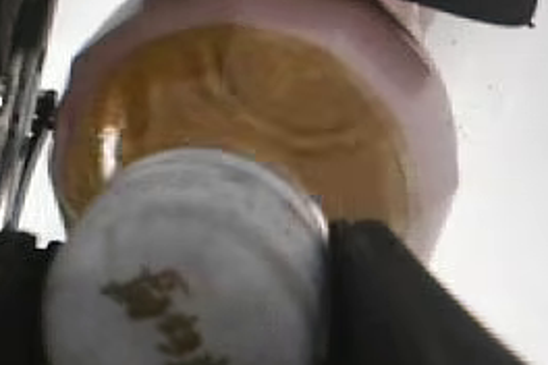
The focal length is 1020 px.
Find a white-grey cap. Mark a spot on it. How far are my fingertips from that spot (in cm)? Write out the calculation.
Where the fingertips would meet: pixel (184, 303), depth ≈ 12.1 cm
White-grey cap: pixel (185, 299), depth ≈ 10.1 cm
Ahead = object depth - fingertip depth = 10.1 - 12.1 = -2.0 cm
Right of the fingertips ≈ 0.0 cm
Down from the fingertips ≈ -0.5 cm
Total distance = √(ahead² + right² + down²) = √((-2.0)² + 0.0² + (-0.5)²) = 2.1 cm
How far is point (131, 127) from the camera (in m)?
0.139
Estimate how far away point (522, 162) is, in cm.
30.8
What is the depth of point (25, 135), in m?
0.167
